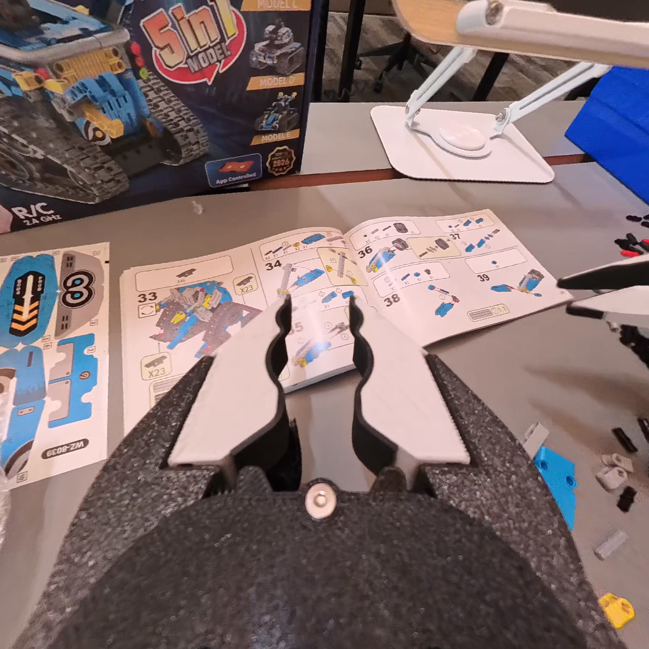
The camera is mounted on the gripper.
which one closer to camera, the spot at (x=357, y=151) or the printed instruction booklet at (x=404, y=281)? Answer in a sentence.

When the spot at (x=357, y=151) and the printed instruction booklet at (x=404, y=281) are compared by distance to the camera, the closer is the printed instruction booklet at (x=404, y=281).

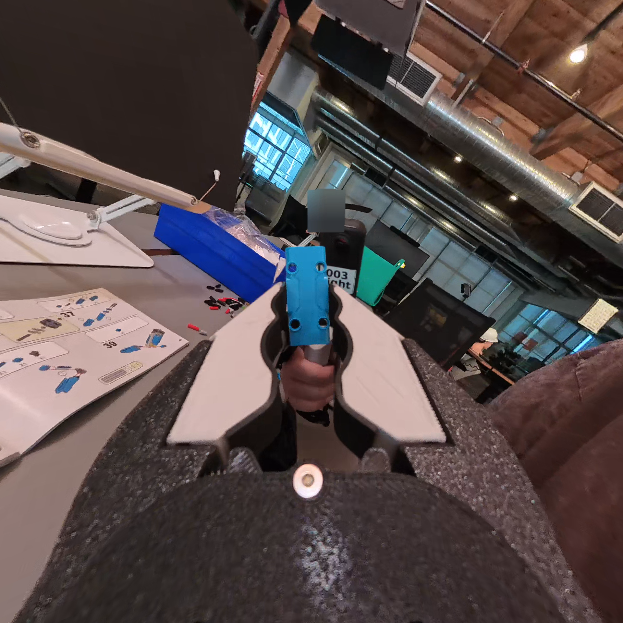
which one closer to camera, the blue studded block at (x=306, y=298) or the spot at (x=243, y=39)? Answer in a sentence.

When the blue studded block at (x=306, y=298) and the spot at (x=243, y=39) are compared by distance to the camera, the closer is the blue studded block at (x=306, y=298).

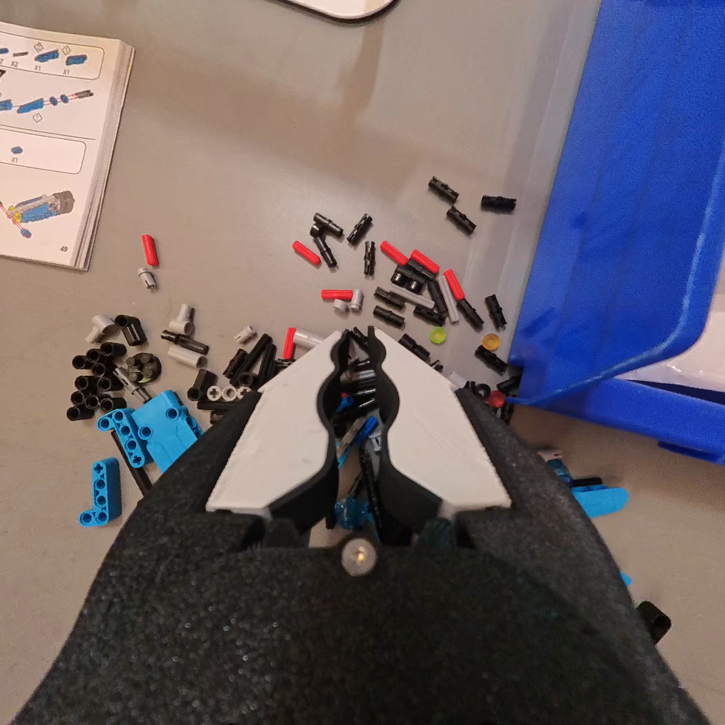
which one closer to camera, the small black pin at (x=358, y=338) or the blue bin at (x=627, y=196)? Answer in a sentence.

When the small black pin at (x=358, y=338) and the blue bin at (x=627, y=196) are compared by distance to the camera, the closer is the blue bin.

